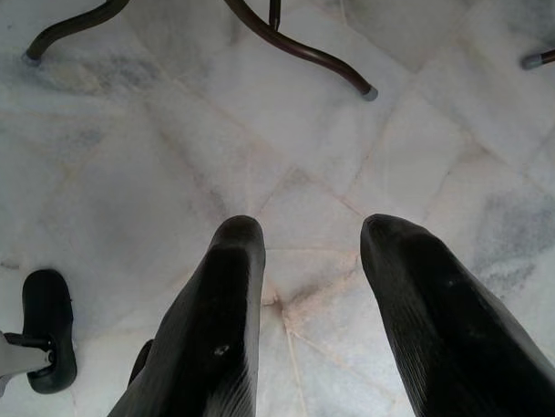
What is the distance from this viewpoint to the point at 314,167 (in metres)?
0.690

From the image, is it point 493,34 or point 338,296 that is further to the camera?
point 493,34

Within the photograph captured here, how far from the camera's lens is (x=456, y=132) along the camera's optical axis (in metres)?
0.728

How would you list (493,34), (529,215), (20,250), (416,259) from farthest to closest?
(493,34)
(529,215)
(20,250)
(416,259)

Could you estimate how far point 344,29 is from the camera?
0.737m

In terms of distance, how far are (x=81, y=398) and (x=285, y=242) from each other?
16.94 inches

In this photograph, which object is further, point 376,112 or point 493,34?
point 493,34

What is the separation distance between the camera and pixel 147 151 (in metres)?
0.668

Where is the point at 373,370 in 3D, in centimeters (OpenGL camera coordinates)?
(16.8, -28.5, -64.9)

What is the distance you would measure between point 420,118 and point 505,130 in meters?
0.181

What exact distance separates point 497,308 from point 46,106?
787 mm

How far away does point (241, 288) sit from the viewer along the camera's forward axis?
6.5cm

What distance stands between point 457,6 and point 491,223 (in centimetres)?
47.7

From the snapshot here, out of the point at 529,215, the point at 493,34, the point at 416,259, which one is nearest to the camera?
the point at 416,259

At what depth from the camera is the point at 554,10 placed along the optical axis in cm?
84.3

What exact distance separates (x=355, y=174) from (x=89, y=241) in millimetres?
496

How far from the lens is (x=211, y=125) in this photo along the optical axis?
68.4 cm

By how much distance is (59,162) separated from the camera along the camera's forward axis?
2.142ft

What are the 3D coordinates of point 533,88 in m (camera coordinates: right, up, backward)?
(0.542, 0.255, -0.774)

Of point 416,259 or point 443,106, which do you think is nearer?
point 416,259

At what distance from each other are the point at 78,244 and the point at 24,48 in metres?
0.387

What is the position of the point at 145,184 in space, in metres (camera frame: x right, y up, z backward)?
(-0.240, 0.042, -0.660)

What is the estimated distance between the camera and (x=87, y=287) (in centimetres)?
62.9
